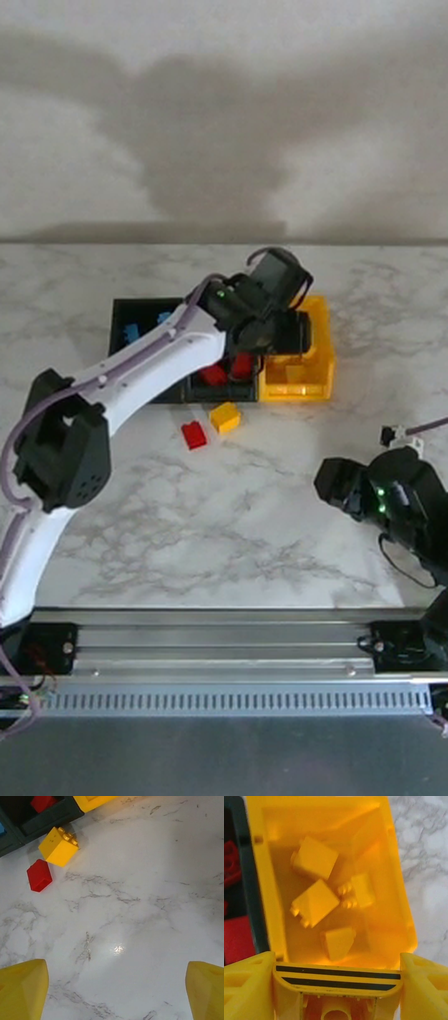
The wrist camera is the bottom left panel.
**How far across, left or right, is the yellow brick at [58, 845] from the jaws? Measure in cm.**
left 8 centimetres

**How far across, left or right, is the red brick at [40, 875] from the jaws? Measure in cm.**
left 11 centimetres

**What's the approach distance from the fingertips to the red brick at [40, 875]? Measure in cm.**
23 centimetres

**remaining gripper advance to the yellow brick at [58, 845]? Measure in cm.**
21 centimetres

